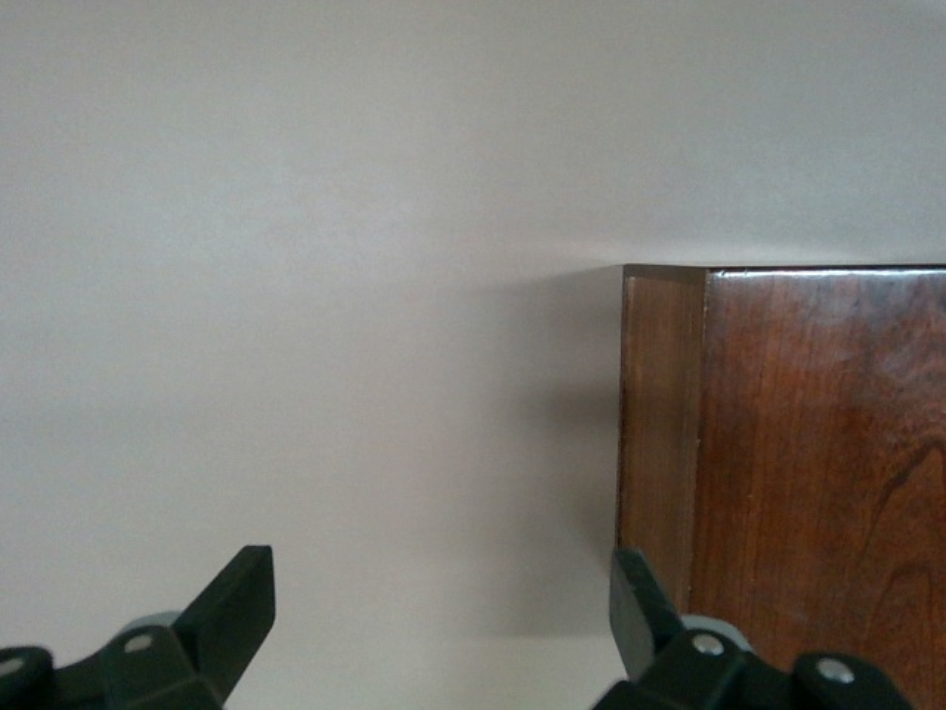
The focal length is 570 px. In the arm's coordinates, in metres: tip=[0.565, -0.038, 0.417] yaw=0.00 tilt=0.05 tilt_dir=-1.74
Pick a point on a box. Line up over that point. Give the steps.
Box: at (797, 445)
Going straight down, the gripper lands at: (471, 365)
Gap right in the picture: about 0.219 m
Gap up in the picture: about -0.027 m
Picture right, in the arm's axes = (cos(yaw), sin(yaw)) = (cos(0.00), sin(0.00)) = (1.000, 0.000)
Picture up, in the arm's axes = (-sin(yaw), cos(yaw)) = (0.000, 1.000)
Move = gap right * picture right + gap up * picture up = 0.219 * (1.000, 0.000) + (-0.027) * (0.000, 1.000) = (0.219, -0.027) m
New position = tip + move = (0.565, -0.038) + (0.219, -0.027) = (0.784, -0.065) m
Distance to move = sqrt(0.219^2 + (-0.027)^2) = 0.221 m
Already lined up (within 0.02 m)? 0.221 >= 0.02, so no
